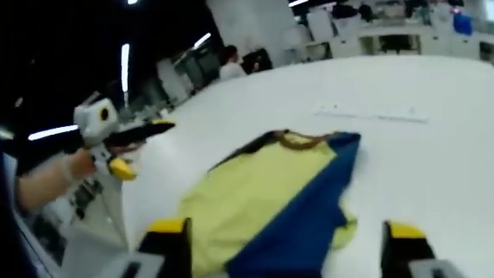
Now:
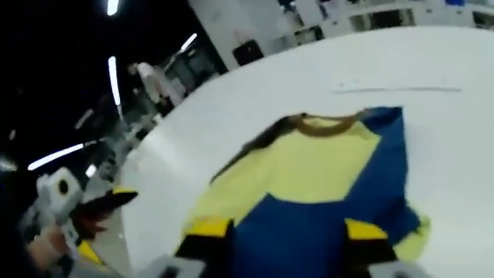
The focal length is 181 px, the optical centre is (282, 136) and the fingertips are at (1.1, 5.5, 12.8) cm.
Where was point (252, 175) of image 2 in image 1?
[235, 173]
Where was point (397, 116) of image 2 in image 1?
[355, 141]
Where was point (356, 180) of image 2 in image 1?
[304, 185]
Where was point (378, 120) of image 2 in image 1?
[340, 142]
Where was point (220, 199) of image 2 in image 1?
[209, 185]
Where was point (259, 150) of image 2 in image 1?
[246, 155]
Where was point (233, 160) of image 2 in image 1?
[225, 159]
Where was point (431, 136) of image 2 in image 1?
[381, 161]
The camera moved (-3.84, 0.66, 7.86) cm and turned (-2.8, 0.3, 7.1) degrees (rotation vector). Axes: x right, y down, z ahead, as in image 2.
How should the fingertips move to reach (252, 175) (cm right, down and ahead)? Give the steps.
In image 1: (235, 173)
Lens distortion: too large to triangulate
Depth ≈ 26.3 cm
Right of the camera ≈ -4.5 cm
Down from the camera ≈ 5.9 cm
Offset = (right, down, depth) − fingertips = (-4.5, 5.9, 26.3) − (1.1, 5.5, 12.8) = (-5.6, 0.4, 13.5) cm
Between the fingers? no
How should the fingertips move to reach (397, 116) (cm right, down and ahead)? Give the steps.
In image 1: (355, 141)
Lens distortion: too large to triangulate
Depth ≈ 21.2 cm
Right of the camera ≈ 15.7 cm
Down from the camera ≈ -2.7 cm
Offset = (right, down, depth) − fingertips = (15.7, -2.7, 21.2) − (1.1, 5.5, 12.8) = (14.6, -8.2, 8.4) cm
Between the fingers? no
